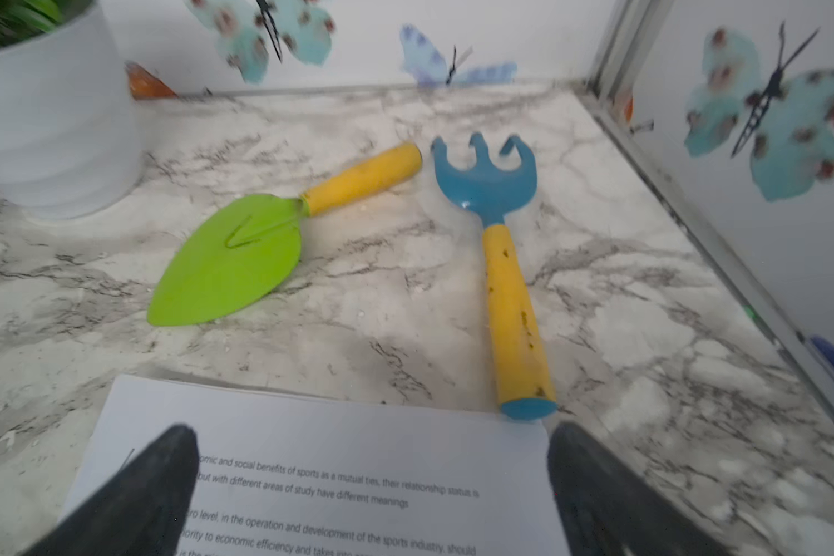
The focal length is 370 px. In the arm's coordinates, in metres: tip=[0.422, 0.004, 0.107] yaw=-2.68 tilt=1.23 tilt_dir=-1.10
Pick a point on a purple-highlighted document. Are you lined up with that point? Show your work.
Purple-highlighted document: at (317, 477)
Spot straight below the gripper: (367, 515)
Gap right in the picture: about -0.022 m
Gap up in the picture: about 0.012 m
Picture right, in the arm's axes = (cos(yaw), sin(yaw)) = (cos(-2.68), sin(-2.68)) = (-0.895, -0.445)
Picture up, in the arm's axes = (-sin(yaw), cos(yaw)) = (0.445, -0.895)
Move = gap right * picture right + gap up * picture up = -0.022 * (-0.895, -0.445) + 0.012 * (0.445, -0.895) = (0.025, -0.001) m
New position = tip + move = (0.422, 0.004) + (0.025, -0.001) = (0.447, 0.003) m
Distance to move = sqrt(0.025^2 + (-0.001)^2) = 0.025 m
Lined up (within 0.02 m)? 0.025 >= 0.02, so no
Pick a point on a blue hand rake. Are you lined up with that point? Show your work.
Blue hand rake: at (502, 257)
Spot straight below the gripper: (367, 515)
Gap right in the picture: about 0.076 m
Gap up in the picture: about 0.107 m
Picture right, in the arm's axes = (cos(yaw), sin(yaw)) = (cos(-2.68), sin(-2.68)) = (-0.895, -0.445)
Picture up, in the arm's axes = (-sin(yaw), cos(yaw)) = (0.445, -0.895)
Move = gap right * picture right + gap up * picture up = 0.076 * (-0.895, -0.445) + 0.107 * (0.445, -0.895) = (-0.020, -0.130) m
New position = tip + move = (0.422, 0.004) + (-0.020, -0.130) = (0.402, -0.126) m
Distance to move = sqrt((-0.020)^2 + (-0.130)^2) = 0.132 m
Lined up (within 0.02 m)? 0.132 >= 0.02, so no
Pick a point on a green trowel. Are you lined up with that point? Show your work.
Green trowel: at (231, 257)
Spot straight below the gripper: (367, 515)
Gap right in the picture: about -0.080 m
Gap up in the picture: about 0.111 m
Picture right, in the arm's axes = (cos(yaw), sin(yaw)) = (cos(-2.68), sin(-2.68)) = (-0.895, -0.445)
Picture up, in the arm's axes = (-sin(yaw), cos(yaw)) = (0.445, -0.895)
Move = gap right * picture right + gap up * picture up = -0.080 * (-0.895, -0.445) + 0.111 * (0.445, -0.895) = (0.121, -0.064) m
New position = tip + move = (0.422, 0.004) + (0.121, -0.064) = (0.543, -0.060) m
Distance to move = sqrt(0.121^2 + (-0.064)^2) = 0.137 m
Lined up (within 0.02 m)? 0.137 >= 0.02, so no
